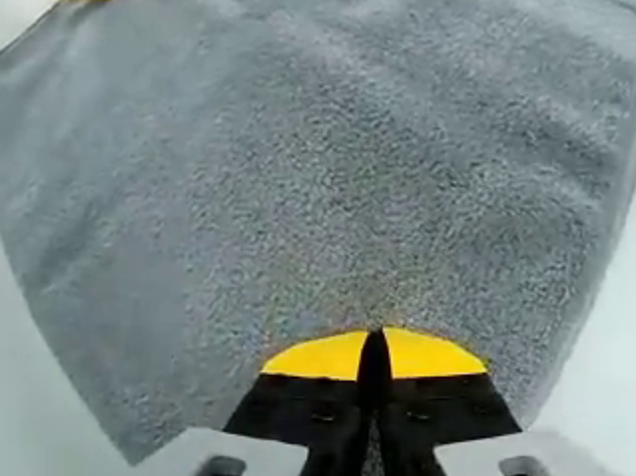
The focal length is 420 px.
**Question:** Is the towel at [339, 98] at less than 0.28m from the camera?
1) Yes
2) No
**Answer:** 1

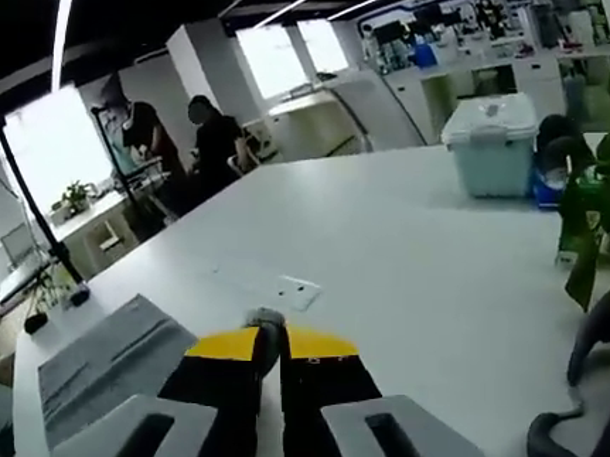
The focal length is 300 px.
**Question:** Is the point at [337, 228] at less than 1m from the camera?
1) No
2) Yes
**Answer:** 2

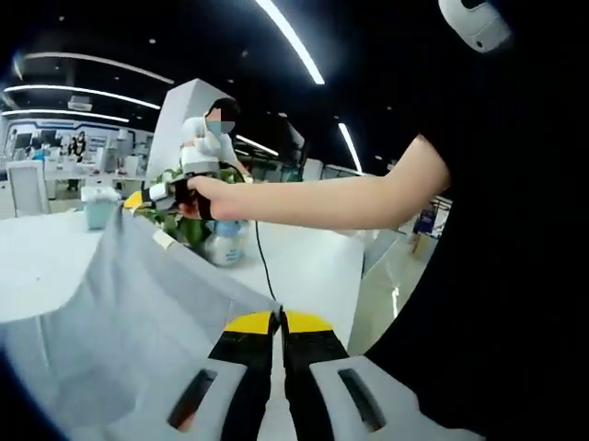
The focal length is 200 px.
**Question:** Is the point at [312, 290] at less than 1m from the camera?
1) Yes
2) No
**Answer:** 1

